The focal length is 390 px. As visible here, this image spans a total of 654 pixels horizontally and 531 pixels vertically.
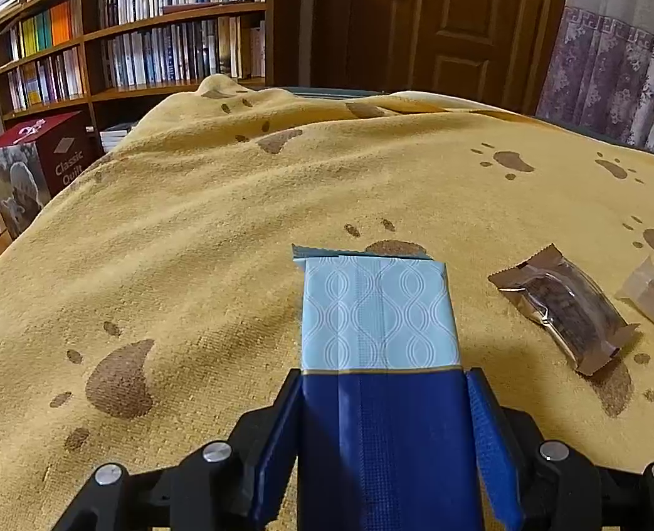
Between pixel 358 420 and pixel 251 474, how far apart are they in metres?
0.038

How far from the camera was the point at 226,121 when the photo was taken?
1.074 feet

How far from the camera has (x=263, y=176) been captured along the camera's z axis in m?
0.280

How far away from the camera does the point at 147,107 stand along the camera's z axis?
1.352 metres

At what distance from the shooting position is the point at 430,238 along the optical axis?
24.7 cm

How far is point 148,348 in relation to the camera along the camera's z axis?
0.172m

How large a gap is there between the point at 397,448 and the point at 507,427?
3.0 cm

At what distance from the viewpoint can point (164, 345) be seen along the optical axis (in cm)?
17.3

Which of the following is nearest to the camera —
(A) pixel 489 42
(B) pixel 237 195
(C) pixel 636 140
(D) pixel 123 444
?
(D) pixel 123 444

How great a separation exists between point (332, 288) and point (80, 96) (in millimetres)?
1677

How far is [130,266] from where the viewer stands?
0.689 ft

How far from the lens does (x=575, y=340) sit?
0.549ft

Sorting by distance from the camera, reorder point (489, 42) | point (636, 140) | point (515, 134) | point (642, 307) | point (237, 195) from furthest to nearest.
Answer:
1. point (489, 42)
2. point (636, 140)
3. point (515, 134)
4. point (237, 195)
5. point (642, 307)

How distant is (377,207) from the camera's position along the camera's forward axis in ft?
0.879

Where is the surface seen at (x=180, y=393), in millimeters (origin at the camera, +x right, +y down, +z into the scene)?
(-68, 56, 160)

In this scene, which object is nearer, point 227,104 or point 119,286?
point 119,286

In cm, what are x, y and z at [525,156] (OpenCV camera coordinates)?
(20.0, -11.5, 34.7)

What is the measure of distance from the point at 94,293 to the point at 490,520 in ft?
0.744

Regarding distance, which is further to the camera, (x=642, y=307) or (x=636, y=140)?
(x=636, y=140)

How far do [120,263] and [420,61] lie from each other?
4.121 feet

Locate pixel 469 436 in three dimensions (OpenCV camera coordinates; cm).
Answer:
(3.9, 4.8, 9.6)

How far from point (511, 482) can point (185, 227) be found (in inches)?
8.92
